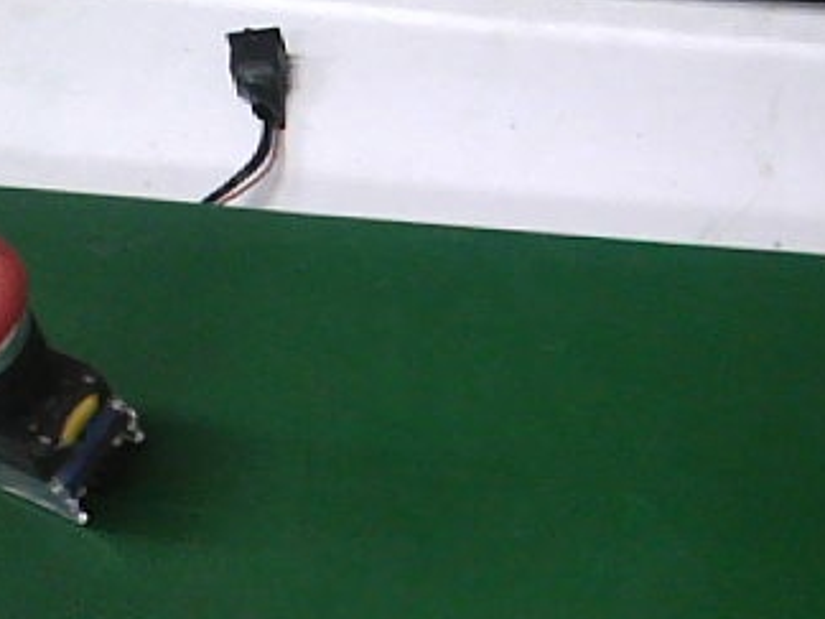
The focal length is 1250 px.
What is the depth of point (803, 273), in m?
0.343
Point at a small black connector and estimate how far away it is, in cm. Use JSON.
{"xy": [255, 47], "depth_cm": 47.3}
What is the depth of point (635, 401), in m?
0.329
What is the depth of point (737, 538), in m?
0.309
